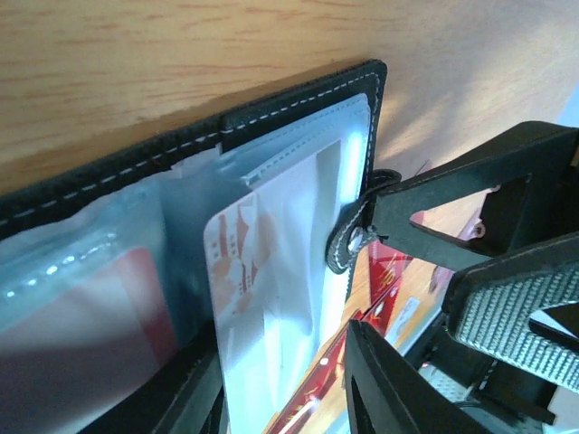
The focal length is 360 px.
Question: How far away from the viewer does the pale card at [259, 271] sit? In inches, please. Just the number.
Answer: 3

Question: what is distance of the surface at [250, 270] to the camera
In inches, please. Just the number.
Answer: 3

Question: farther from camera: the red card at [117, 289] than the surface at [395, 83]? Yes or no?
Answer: no

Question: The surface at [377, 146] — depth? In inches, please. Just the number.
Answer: 5

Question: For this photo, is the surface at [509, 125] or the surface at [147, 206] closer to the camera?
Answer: surface at [147, 206]

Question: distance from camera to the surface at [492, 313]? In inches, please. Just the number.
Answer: 3

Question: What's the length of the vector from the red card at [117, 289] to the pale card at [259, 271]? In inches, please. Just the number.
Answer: 1

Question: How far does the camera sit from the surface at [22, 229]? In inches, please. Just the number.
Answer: 2

